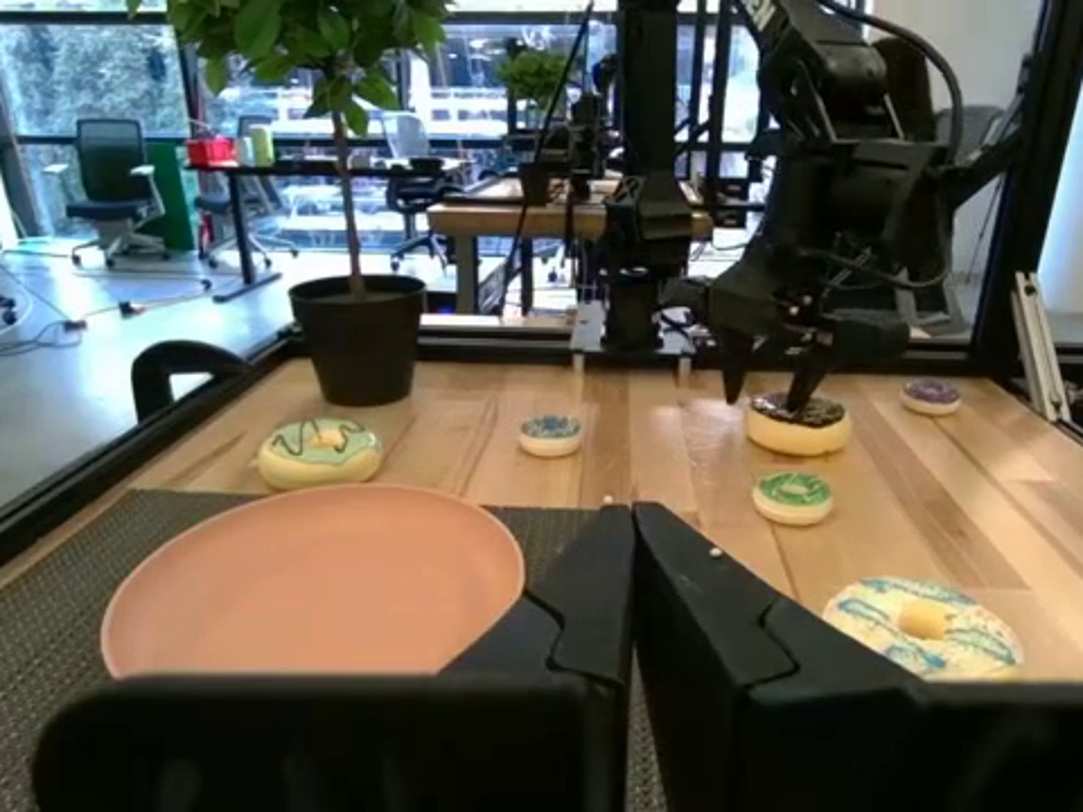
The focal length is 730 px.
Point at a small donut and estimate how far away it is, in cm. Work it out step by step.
Pixel: (806, 431)
Endpoints: (747, 424), (849, 424)
Apparent size = 849 - 747 = 102 px
Physical size ≈ 7.5 cm
Depth = focal length × physical size / apparent size = 730 × 7.5 / 102 = 53.7 cm
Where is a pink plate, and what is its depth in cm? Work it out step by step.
Pixel: (346, 578)
Endpoints: (124, 581), (521, 577)
Apparent size = √((521 - 124)² + (581 - 577)²) = 397 px
Physical size ≈ 19.2 cm
Depth = focal length × physical size / apparent size = 730 × 19.2 / 397 = 35.3 cm
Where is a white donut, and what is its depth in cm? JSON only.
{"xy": [921, 623], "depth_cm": 33.1}
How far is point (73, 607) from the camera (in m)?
0.375
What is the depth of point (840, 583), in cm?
40.4
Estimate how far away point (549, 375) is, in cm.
72.1
